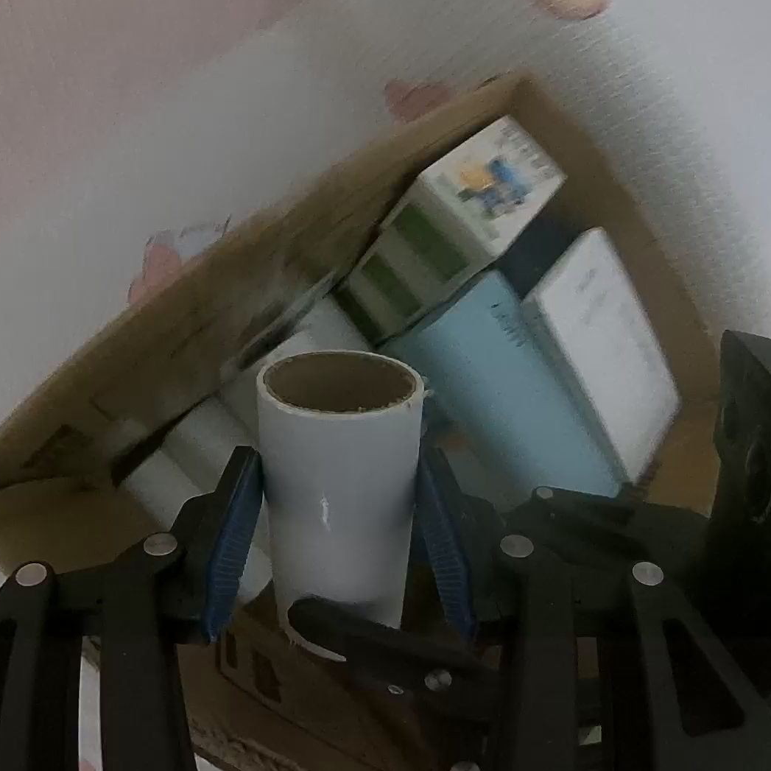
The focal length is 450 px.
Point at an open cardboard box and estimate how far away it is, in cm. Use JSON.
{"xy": [60, 414], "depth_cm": 11.0}
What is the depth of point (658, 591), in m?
0.06
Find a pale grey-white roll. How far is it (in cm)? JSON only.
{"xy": [338, 488], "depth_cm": 10.5}
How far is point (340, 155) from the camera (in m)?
0.34
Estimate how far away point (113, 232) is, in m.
0.28
